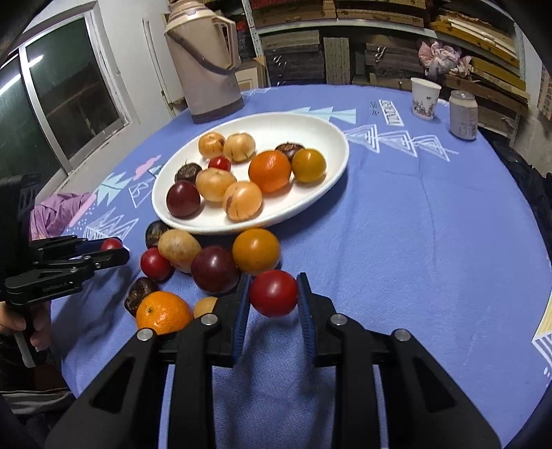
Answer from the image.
the point at (419, 145) depth (from camera): 25.9 cm
the paper cup at (424, 98) depth (from camera): 29.3 cm
the tall beige thermos at (207, 66) depth (from camera): 37.3 cm
the point at (136, 182) depth (from camera): 35.5 cm
the white oval plate at (331, 138) depth (from camera): 25.4 cm
